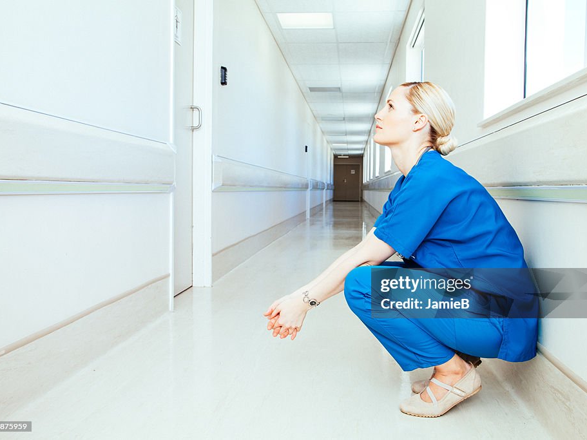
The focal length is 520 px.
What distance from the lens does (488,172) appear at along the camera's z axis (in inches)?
90.7

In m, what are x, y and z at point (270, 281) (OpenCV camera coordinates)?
(-0.18, 0.48, 4.12)

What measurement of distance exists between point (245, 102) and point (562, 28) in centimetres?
354

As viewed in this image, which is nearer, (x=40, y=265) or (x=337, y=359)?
(x=40, y=265)

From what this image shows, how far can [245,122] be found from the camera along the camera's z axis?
532cm

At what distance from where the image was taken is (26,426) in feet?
5.25

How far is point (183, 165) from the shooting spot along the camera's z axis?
372 centimetres

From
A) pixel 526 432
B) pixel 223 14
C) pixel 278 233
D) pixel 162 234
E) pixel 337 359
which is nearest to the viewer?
pixel 526 432

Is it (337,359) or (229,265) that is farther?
(229,265)

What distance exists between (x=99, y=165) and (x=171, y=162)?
854 mm

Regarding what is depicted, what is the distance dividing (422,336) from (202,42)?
2954mm

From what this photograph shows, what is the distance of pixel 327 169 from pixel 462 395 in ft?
65.2

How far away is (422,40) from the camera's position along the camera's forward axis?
242 inches

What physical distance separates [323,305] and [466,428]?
5.81 feet

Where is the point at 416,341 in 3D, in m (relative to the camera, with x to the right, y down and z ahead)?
(0.40, 0.39, 1.67)

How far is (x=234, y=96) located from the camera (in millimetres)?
4761

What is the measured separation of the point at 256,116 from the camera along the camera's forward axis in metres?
5.98

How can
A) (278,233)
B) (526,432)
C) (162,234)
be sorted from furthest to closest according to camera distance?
1. (278,233)
2. (162,234)
3. (526,432)

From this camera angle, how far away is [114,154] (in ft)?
7.57

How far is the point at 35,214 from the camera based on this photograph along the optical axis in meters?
1.81

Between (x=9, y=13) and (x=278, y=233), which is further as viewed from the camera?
(x=278, y=233)

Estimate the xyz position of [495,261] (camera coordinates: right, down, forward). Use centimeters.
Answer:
(64, 13, 164)

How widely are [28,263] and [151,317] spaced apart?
1156 millimetres
